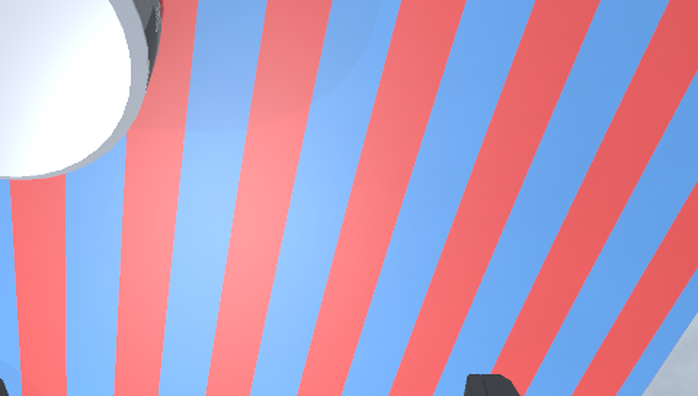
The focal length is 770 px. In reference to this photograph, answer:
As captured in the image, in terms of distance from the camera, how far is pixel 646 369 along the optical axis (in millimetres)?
340

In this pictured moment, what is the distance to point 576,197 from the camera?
0.282 metres

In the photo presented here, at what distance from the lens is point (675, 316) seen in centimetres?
32.2

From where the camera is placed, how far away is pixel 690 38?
24.7 cm

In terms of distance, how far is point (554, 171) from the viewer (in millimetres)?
274

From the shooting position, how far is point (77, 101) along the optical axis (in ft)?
0.676

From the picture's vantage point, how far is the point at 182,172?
0.868 feet

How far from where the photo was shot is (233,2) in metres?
0.229

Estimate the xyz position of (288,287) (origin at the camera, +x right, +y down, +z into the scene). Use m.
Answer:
(-0.024, 0.035, 0.300)

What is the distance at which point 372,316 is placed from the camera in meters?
0.312
